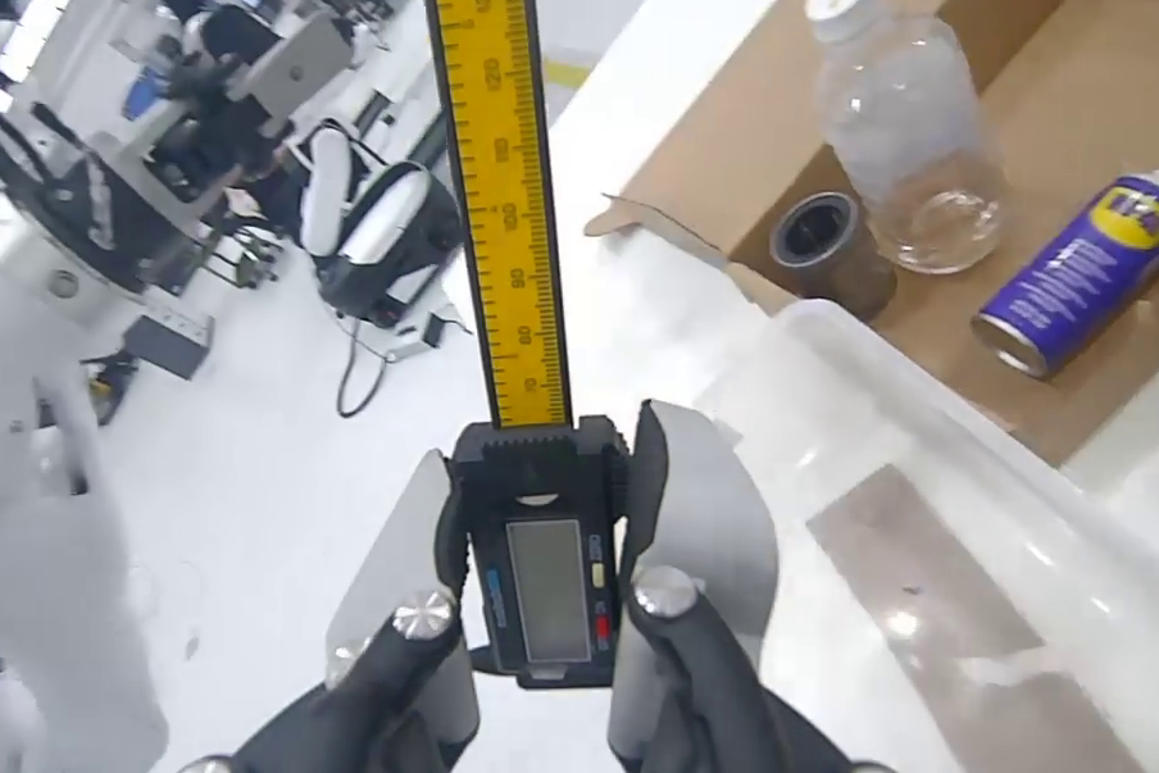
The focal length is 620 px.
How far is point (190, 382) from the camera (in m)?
4.95
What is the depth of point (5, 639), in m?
0.34
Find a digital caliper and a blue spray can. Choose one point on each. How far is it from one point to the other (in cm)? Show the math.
Digital caliper: at (480, 137), depth ≈ 9.9 cm
Blue spray can: at (1086, 264), depth ≈ 27.1 cm
Difference across the image ≈ 26.4 cm
Depth difference = 27.1 − 9.9 = 17.2 cm
Straight-line distance = √(difference across the image² + depth difference²) = √(26.4² + 17.2²) = 31.5 cm
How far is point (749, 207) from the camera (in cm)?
41.7
